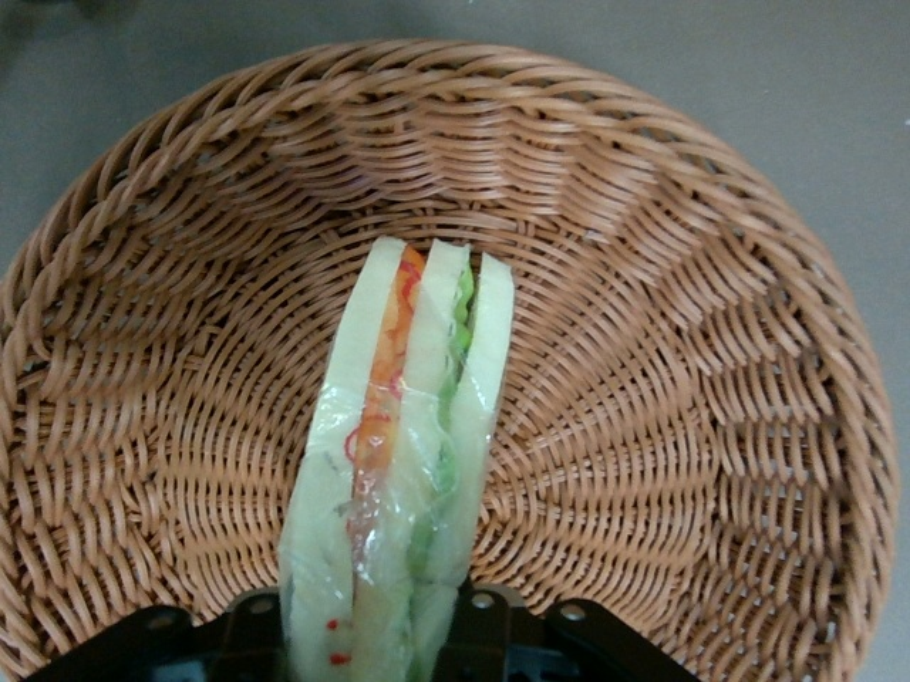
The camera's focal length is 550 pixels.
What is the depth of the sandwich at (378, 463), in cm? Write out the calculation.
Physical span ≈ 4.7 cm
Opposite edges: (304, 449), (484, 483)
Span in the image = √((484 - 304)² + (483 - 449)²) = 183 px
Depth = focal length × physical span / span in the image = 550 × 4.7 / 183 = 14.1 cm
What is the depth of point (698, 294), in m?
0.183
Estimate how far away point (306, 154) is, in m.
0.171
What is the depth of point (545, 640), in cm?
11.2
